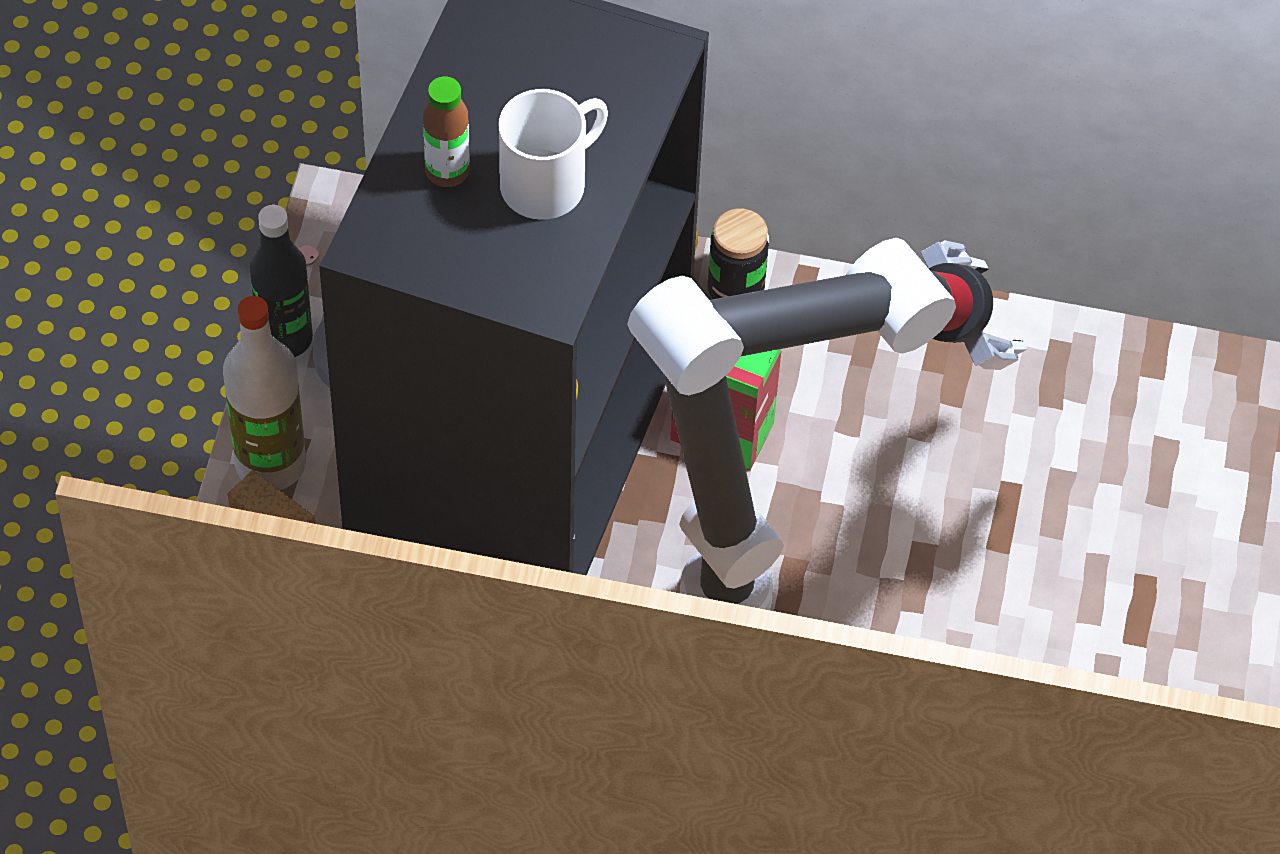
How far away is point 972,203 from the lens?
4.602m

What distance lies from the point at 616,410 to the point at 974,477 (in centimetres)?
39.2

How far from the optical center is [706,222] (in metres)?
4.751

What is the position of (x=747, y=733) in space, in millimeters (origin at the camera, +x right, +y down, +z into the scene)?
(101, 288, 3594)

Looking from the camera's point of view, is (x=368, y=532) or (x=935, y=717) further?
(x=368, y=532)

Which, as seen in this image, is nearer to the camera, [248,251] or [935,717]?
[935,717]

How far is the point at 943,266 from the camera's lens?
12.258ft

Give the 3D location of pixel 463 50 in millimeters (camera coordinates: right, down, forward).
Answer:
(-172, -366, 3716)

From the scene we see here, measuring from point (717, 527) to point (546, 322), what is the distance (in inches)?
14.55

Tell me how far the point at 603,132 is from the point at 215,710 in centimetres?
69.3

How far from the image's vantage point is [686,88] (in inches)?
146.15

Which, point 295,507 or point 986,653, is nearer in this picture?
point 986,653

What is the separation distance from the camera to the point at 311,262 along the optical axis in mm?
4222

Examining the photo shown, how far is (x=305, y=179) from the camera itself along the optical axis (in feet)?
14.054

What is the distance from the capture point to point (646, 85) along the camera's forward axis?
12.138 ft

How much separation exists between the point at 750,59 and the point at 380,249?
3.176 ft

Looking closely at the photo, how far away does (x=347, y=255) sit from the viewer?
3590mm
